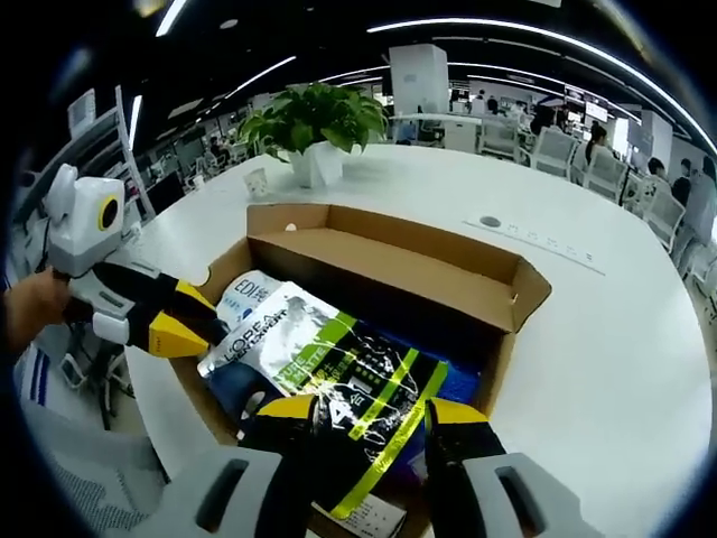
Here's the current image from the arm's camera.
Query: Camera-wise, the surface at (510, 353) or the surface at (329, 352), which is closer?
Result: the surface at (510, 353)
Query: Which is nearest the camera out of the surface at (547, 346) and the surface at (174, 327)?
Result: the surface at (174, 327)
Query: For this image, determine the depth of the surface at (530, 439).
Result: about 14.2 cm
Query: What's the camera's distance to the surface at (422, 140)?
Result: about 340.6 cm
